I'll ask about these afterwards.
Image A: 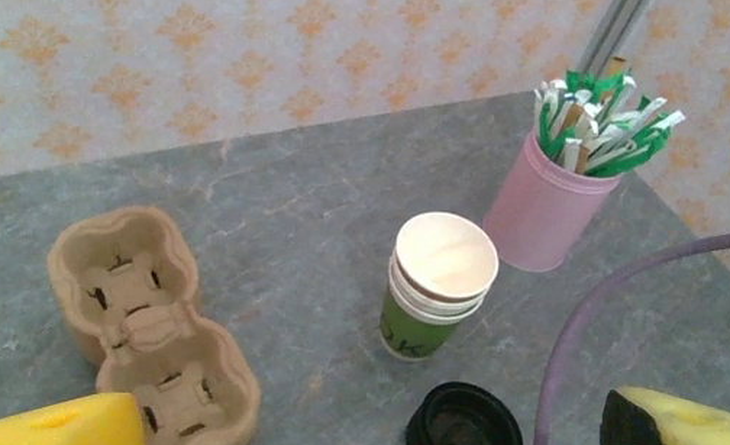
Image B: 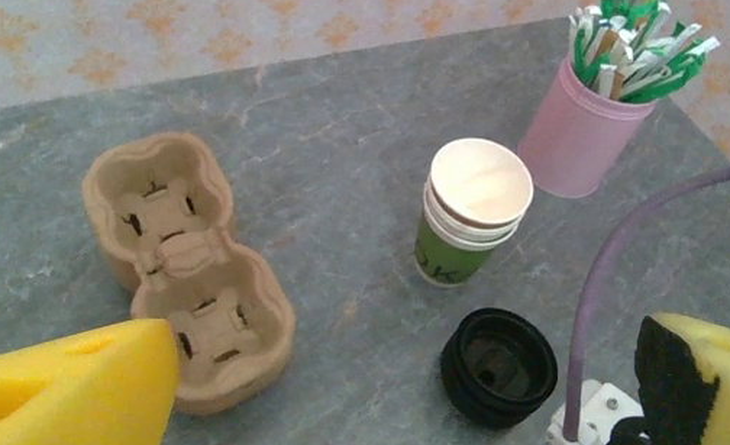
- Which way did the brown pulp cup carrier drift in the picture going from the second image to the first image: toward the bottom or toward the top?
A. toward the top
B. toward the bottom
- B
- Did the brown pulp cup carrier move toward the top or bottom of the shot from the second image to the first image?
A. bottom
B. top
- A
